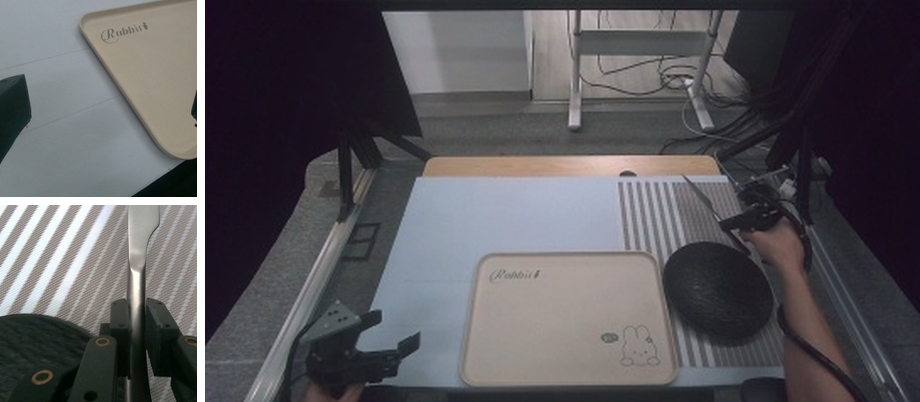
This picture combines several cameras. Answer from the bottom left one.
[request] For this image, is the camera closer to the knife at (x=139, y=258) or not, when compared with pixel (x=187, y=385)? Format: JSON
[reply] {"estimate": false}
[request] What distance is pixel (x=56, y=316) from the camera at? [inches] Format: JSON
[reply] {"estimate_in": 7}
[request] Less than 2 inches between the lens and pixel (x=154, y=302)? Format: JSON
[reply] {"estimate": false}
[request] What's the range from the camera to pixel (x=5, y=385)? [inches] Format: JSON
[reply] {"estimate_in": 6}
